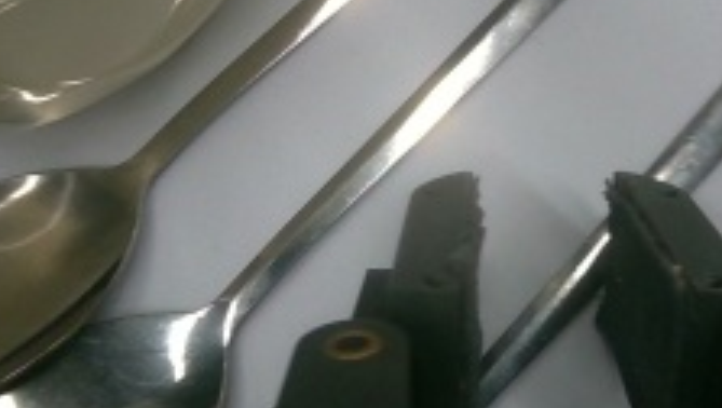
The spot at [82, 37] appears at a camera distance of 10 centimeters.
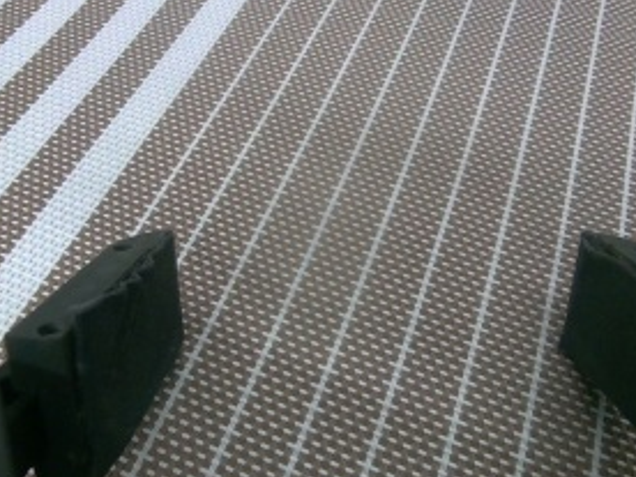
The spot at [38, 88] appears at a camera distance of 13 centimeters.
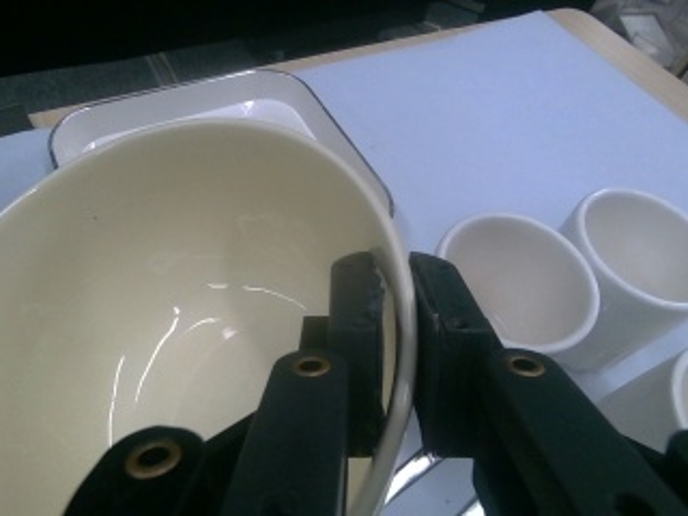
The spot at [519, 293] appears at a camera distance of 21 centimeters.
